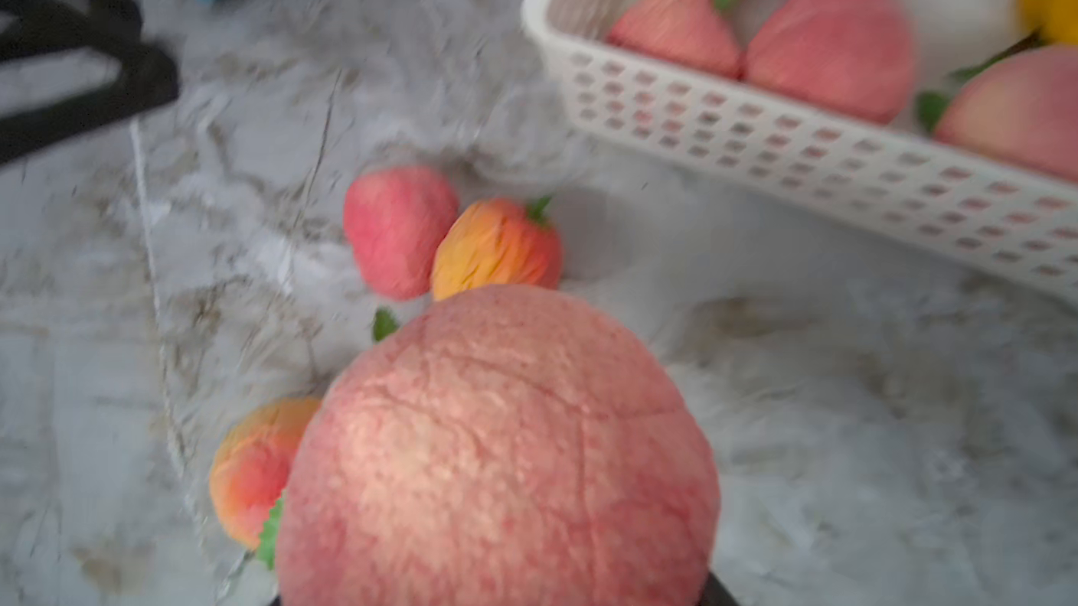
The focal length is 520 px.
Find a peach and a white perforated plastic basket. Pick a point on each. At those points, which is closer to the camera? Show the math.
Peach: at (501, 498), depth ≈ 6.8 cm
White perforated plastic basket: at (858, 170), depth ≈ 20.7 cm
Depths: 6.8 < 20.7
Closer: peach
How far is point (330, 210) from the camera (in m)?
0.317
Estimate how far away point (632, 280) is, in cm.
26.9
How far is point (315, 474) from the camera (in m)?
0.073
